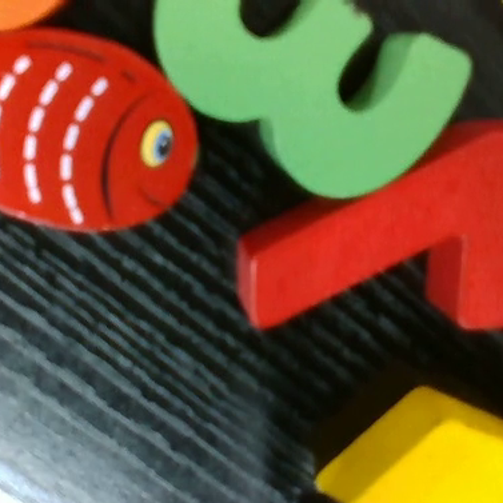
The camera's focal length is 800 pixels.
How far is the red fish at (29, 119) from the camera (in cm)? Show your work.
True span ≈ 2.2 cm
Edges: (10, 214), (48, 30)
Span in pixels = √((48 − 10)² + (214 − 30)²) = 188 px
Depth = focal length × true span / span in pixels = 800 × 2.2 / 188 = 9.4 cm
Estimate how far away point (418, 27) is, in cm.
10.2
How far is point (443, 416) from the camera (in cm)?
10.6
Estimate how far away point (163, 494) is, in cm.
12.6
